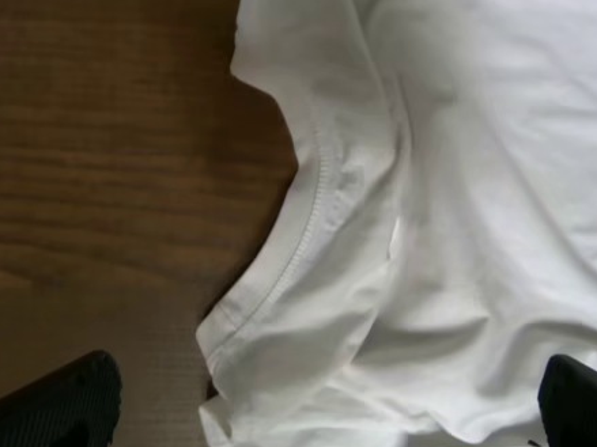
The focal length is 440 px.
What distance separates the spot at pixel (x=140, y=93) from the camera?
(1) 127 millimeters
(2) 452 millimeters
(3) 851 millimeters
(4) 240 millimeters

4

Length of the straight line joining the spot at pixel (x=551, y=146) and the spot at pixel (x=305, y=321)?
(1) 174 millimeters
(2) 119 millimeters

1

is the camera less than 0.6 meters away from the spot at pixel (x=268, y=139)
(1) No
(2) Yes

2

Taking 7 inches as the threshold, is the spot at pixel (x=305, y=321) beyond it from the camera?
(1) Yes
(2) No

1

